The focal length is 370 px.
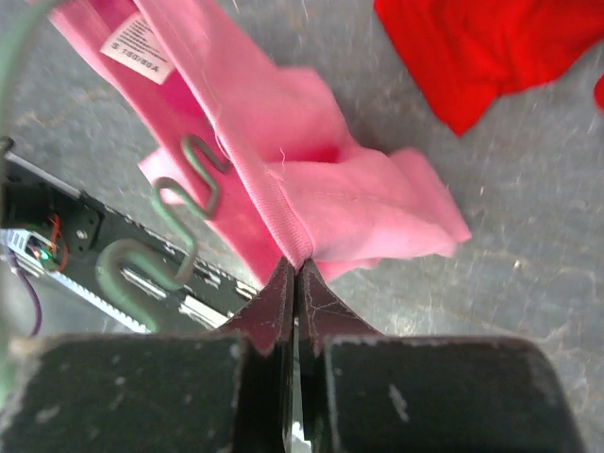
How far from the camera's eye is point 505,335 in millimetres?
362

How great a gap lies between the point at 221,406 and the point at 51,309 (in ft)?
1.967

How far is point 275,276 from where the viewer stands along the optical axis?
0.123 meters

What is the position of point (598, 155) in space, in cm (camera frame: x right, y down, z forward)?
(27.7, -6.7, 34.0)

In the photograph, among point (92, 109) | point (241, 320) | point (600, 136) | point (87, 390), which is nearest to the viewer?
point (87, 390)

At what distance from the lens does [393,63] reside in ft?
1.272

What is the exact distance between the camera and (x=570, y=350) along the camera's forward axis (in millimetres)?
347

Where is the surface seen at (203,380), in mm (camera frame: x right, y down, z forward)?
(-9, 13, 32)

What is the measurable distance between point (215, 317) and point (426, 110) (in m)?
0.333

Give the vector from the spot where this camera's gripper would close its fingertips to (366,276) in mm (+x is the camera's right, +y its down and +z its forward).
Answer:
(72, 35, 248)

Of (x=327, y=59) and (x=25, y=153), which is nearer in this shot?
(x=327, y=59)

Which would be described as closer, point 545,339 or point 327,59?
point 545,339

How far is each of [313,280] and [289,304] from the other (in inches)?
0.79

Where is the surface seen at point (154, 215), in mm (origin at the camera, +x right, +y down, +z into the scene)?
(-188, -15, 468)

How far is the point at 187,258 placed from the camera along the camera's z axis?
1.491ft

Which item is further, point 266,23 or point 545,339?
point 266,23

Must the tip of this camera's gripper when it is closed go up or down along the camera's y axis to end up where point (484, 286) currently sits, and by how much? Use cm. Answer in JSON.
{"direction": "down", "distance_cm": 4.2}

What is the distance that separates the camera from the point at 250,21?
1.413 ft

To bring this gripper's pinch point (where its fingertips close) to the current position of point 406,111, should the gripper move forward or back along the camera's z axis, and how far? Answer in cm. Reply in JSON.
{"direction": "forward", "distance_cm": 23.5}

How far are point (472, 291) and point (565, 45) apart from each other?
0.769ft

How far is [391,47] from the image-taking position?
0.388 meters

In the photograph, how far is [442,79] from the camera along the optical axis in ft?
1.199

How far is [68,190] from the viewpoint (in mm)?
504

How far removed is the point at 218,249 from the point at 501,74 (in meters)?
0.351

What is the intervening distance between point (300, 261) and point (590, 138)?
35.4 centimetres

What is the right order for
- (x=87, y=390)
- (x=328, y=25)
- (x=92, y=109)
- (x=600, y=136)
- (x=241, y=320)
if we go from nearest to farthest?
(x=87, y=390) → (x=241, y=320) → (x=600, y=136) → (x=328, y=25) → (x=92, y=109)

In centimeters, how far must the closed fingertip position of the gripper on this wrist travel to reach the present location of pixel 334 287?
26.5
